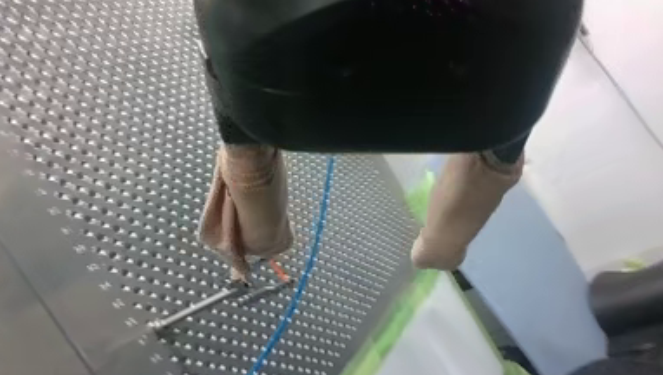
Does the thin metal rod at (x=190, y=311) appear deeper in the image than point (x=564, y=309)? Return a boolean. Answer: false
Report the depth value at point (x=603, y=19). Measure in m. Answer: Roughly 1.373 metres.
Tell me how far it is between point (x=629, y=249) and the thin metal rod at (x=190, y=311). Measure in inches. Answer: I'd say 56.4 inches.
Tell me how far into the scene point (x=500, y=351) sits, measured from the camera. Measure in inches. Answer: Maybe 42.9 inches.
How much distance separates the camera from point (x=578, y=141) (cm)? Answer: Its depth is about 146.0 centimetres.
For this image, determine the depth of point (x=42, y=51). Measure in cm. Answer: I'd say 53.5 centimetres.
